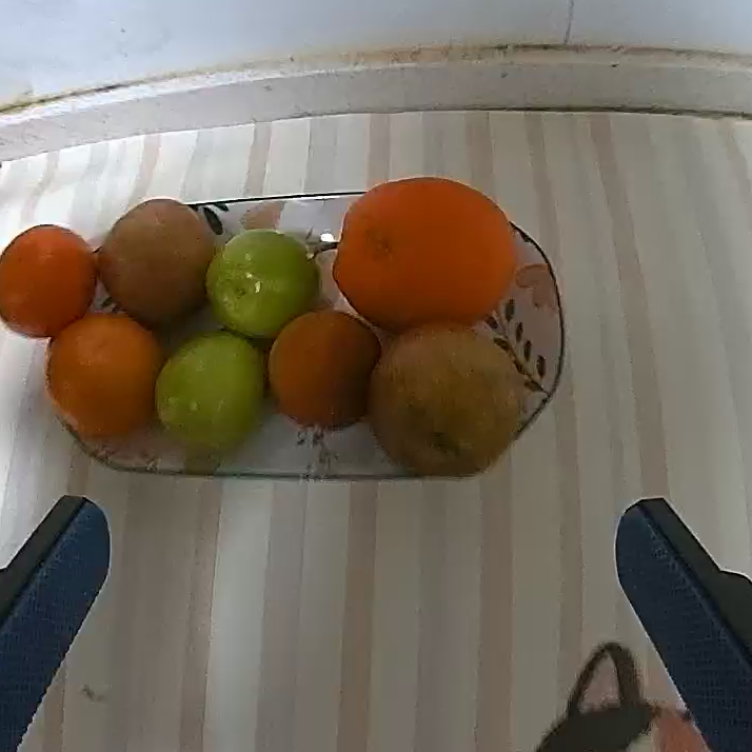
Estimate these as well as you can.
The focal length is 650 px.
Question: In a horizontally mirrored copy of this shot, the green apple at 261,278 sits on which side of the smaller orange at 45,274, left or right?
Answer: Left

Question: Approaching the brown fruit at 443,388 to sweep it over to the smaller orange at 45,274: come at it from the right or left, in camera terms?
Answer: Right

Question: Which way, left or right in the camera view, would the brown fruit at 443,388 need to slide to close the horizontal gap with the green apple?
Answer: Left

